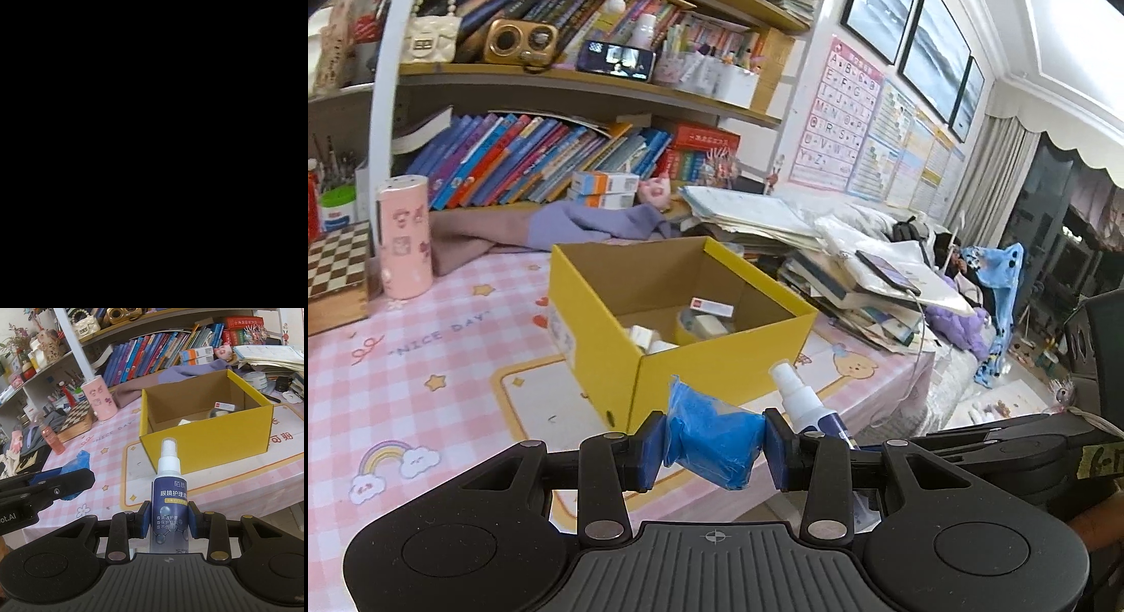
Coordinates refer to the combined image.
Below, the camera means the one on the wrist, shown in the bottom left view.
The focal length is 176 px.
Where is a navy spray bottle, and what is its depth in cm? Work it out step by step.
Pixel: (169, 500)
Edge pixels: (151, 495), (186, 495)
Size in the image = 186 - 151 = 35 px
True size ≈ 2.8 cm
Depth = focal length * true size / size in the image = 176 * 2.8 / 35 = 14.1 cm
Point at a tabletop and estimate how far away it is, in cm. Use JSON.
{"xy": [104, 458], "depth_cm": 47.1}
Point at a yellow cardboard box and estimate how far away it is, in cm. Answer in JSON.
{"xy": [209, 441], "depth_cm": 30.1}
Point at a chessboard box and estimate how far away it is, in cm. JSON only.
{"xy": [77, 420], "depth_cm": 60.6}
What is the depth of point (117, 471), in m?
0.419
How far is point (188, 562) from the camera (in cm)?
5.2
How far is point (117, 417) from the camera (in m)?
0.619
